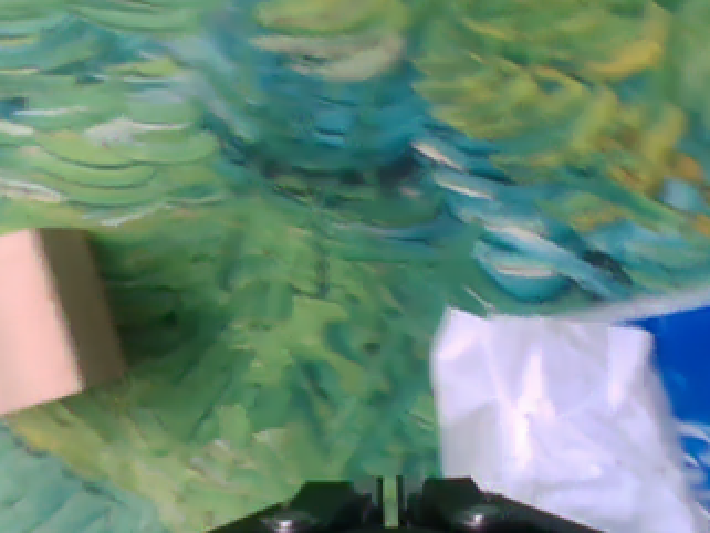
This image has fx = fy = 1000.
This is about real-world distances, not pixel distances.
**Let me check the distance from the point at column 38, row 186 to the point at column 569, row 160.**
~199 mm

**How far from the camera would you say the point at column 465, row 259 is?**
~369 mm

**What's the as-the-crow-flies distance from the point at column 633, row 25 to the point at column 465, row 259?**
~107 mm

**What's the spatial distance between the point at column 164, row 248 and the point at column 301, row 21?**
~100 mm

**distance camera the point at column 669, row 89**
~362 mm

**I'm checking: the point at column 569, row 160 further than 750 mm from the camera?**
No

**does the point at column 164, row 248 exceed 800 mm in distance from the camera**
No

**For this image, is the point at column 633, row 25 less than 460 mm away from the camera?**
Yes

